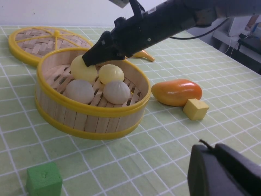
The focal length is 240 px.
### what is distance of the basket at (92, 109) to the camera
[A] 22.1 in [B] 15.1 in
[B] 15.1 in

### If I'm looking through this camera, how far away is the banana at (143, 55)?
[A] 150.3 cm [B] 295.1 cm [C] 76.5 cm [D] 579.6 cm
[C] 76.5 cm

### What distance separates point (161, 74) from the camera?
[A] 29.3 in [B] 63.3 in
[A] 29.3 in

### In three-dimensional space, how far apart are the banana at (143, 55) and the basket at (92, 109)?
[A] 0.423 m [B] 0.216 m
[A] 0.423 m

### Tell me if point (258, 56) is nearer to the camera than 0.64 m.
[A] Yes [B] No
[B] No

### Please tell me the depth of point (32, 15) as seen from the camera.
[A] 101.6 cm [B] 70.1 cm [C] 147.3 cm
[B] 70.1 cm

